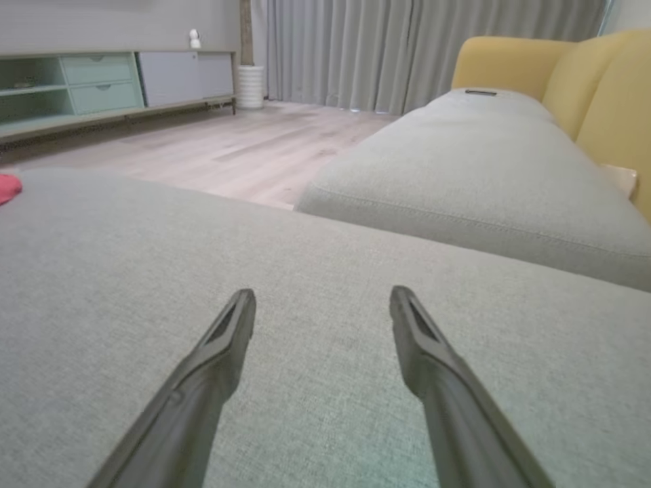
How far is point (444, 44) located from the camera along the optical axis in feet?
10.485

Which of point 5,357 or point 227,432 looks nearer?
point 227,432

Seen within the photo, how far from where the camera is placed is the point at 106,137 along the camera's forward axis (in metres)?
2.173

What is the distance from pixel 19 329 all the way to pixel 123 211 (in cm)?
17.7

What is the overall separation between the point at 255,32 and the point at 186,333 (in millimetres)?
4043

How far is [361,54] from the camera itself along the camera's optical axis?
137.77 inches

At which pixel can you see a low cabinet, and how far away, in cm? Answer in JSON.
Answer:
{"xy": [79, 87], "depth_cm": 183.8}

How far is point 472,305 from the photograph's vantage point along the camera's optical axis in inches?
8.91

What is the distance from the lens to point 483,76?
2.434 meters

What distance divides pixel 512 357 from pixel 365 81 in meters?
3.829

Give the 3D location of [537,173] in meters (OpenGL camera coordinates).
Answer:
(0.367, 0.122, -0.593)

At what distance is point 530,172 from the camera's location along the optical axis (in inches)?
23.43

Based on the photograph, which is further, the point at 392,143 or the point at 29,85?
the point at 29,85

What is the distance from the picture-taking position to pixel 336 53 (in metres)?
3.596

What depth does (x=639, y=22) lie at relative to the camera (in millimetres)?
1828

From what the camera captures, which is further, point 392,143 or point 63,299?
point 392,143

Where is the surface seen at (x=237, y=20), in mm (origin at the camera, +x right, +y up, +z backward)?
(-854, 2148, -3325)

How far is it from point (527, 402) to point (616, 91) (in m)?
1.217
